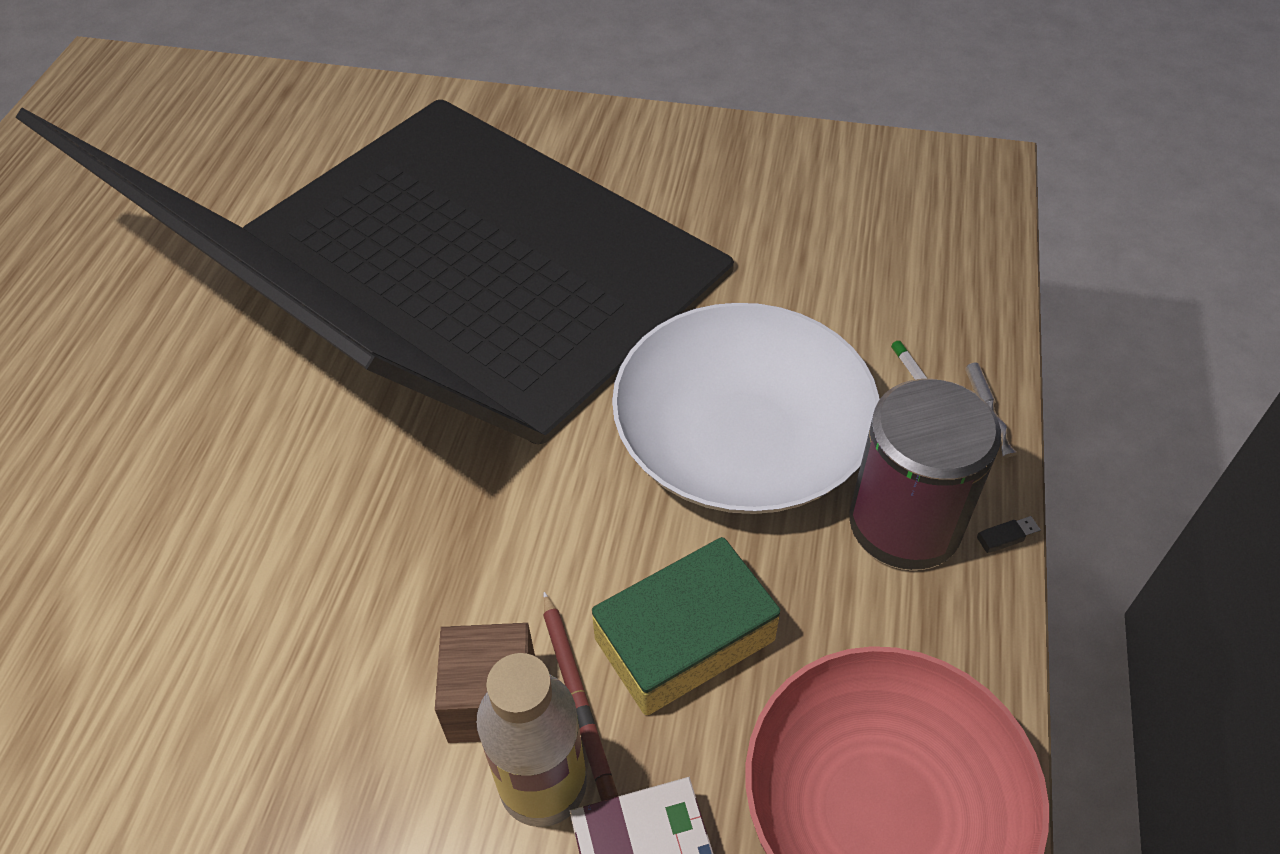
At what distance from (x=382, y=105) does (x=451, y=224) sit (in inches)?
7.76

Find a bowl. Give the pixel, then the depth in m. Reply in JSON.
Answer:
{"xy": [745, 407], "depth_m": 0.783}

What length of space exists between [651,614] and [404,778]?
16.9 centimetres

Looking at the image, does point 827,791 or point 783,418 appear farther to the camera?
point 783,418

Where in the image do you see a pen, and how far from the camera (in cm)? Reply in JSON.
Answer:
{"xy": [581, 701], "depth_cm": 64.3}

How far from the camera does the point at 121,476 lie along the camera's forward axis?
760mm

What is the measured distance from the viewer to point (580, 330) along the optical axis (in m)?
0.819

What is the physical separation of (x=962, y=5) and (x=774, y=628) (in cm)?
220.8

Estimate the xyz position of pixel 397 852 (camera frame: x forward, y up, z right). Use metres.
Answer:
(0.602, -0.233, -0.133)

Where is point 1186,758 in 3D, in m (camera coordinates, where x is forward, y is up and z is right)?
(1.251, -0.378, 0.623)

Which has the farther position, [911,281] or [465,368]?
[911,281]

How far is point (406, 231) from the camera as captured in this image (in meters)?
0.890

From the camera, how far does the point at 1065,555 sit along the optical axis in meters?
1.601

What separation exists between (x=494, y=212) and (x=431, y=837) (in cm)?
50.0

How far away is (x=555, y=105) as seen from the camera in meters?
1.008

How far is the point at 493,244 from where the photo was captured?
87.7 cm

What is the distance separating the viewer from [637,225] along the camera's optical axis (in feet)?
2.919

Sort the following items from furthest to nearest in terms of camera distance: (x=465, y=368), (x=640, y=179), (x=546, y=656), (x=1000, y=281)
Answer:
(x=640, y=179)
(x=1000, y=281)
(x=465, y=368)
(x=546, y=656)

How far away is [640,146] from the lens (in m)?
0.970
